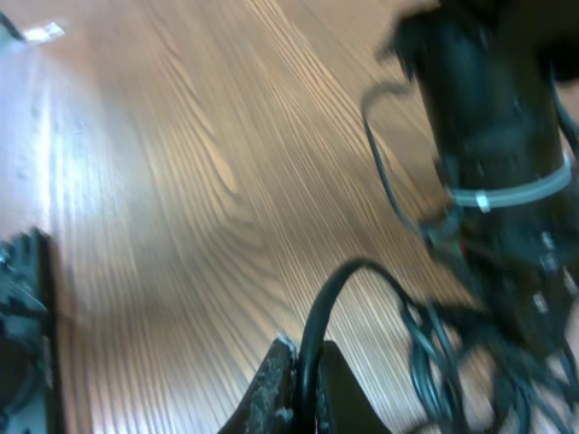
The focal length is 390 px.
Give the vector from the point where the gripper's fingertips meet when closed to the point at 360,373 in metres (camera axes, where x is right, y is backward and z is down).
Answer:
(0.050, -0.209, 0.088)

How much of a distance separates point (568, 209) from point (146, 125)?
1.523 ft

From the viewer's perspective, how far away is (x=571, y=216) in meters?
0.18

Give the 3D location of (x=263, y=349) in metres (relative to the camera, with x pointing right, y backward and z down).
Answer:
(-0.021, -0.329, 0.110)

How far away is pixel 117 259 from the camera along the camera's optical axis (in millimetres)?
405

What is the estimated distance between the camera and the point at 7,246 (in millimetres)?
413

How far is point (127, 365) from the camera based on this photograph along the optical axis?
0.35 m

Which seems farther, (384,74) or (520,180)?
(384,74)

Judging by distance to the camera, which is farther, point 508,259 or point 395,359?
point 395,359

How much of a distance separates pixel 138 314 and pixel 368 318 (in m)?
0.21

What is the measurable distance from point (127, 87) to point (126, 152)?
123 millimetres

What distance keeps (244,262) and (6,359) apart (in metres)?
0.19

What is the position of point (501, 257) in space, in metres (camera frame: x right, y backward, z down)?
(0.100, -0.177, 0.019)

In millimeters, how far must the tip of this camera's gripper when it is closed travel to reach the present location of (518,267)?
124

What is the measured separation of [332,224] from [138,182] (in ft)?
0.76

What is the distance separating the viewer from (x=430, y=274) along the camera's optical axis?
33.2 cm

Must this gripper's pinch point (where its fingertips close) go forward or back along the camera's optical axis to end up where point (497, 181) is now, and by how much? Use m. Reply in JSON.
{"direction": "forward", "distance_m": 0.082}

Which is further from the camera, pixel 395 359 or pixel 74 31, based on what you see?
pixel 74 31

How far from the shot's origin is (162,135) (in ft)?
1.60

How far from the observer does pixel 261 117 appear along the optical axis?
0.47 m

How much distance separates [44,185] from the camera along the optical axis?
0.48 metres

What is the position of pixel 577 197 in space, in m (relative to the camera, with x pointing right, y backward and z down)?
(0.142, -0.182, -0.010)

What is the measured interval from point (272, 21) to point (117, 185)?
12.70 inches

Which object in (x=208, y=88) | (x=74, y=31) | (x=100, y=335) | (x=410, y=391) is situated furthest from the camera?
(x=74, y=31)

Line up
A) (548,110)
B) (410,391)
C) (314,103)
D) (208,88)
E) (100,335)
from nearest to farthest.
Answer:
1. (548,110)
2. (410,391)
3. (100,335)
4. (314,103)
5. (208,88)

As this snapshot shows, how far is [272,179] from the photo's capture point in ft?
1.38

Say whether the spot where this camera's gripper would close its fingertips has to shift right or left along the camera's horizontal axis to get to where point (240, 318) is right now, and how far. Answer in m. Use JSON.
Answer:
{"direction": "left", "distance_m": 0.048}
